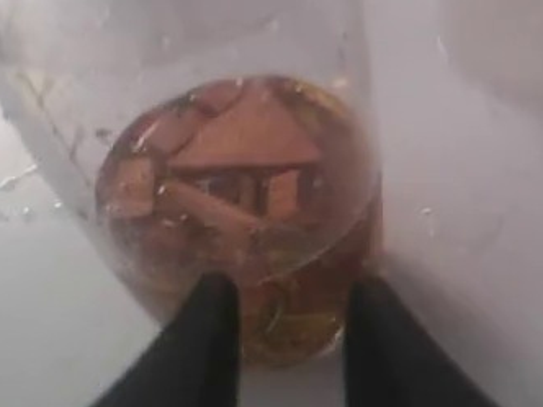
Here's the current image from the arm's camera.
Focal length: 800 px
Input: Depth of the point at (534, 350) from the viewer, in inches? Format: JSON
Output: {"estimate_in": 8.0}
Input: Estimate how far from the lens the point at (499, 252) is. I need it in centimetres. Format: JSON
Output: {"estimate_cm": 22.7}
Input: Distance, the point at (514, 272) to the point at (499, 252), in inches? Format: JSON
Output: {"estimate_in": 0.3}
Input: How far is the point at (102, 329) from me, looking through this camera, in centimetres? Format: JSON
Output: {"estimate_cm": 24.0}
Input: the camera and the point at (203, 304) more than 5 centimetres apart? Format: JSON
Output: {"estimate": true}
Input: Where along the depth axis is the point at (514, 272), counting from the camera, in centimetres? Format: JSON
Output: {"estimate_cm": 22.2}
